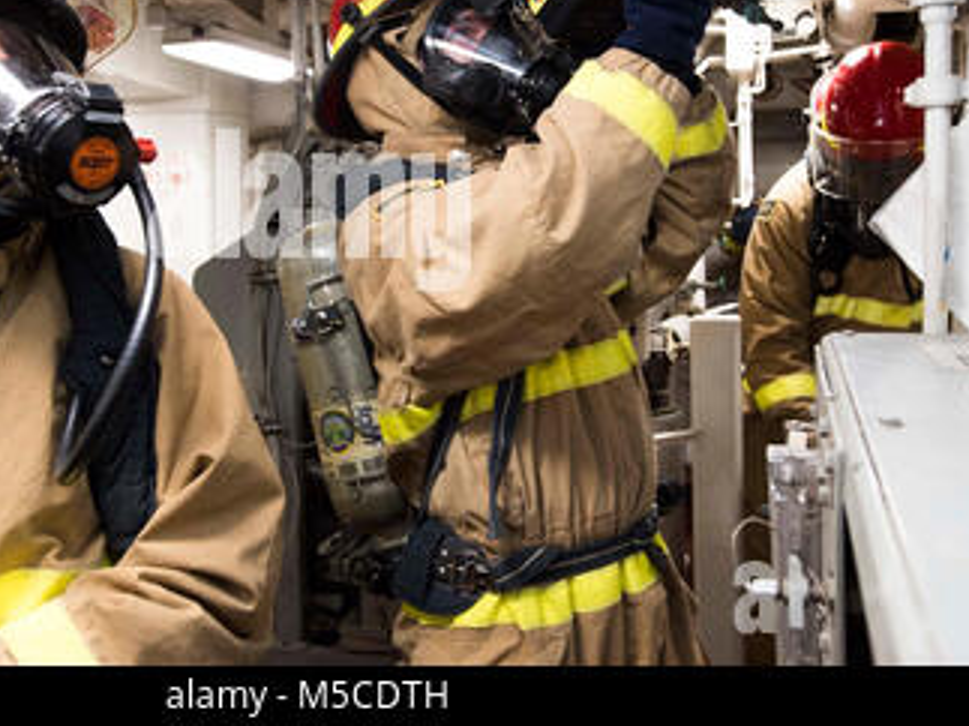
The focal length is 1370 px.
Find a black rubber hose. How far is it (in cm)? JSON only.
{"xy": [130, 352], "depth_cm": 127.5}
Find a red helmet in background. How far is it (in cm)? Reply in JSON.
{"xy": [376, 4], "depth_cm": 186.4}
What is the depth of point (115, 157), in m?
1.269
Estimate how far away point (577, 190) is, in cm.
143.3
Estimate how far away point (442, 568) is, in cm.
167.0
